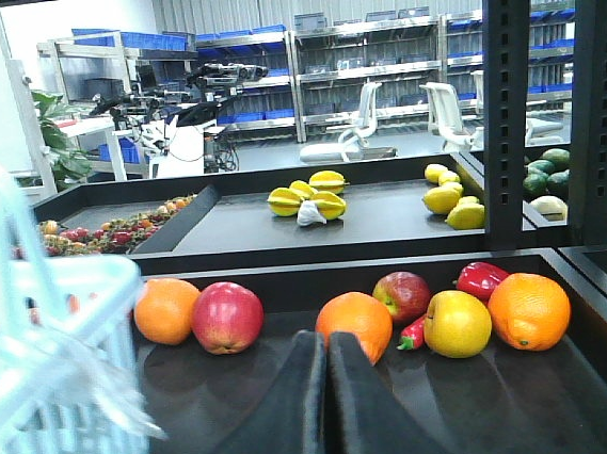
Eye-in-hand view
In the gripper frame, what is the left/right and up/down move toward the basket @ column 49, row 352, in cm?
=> Left 15.9 cm; down 10.1 cm
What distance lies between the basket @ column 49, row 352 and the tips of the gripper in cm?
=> Roughly 24.8 cm
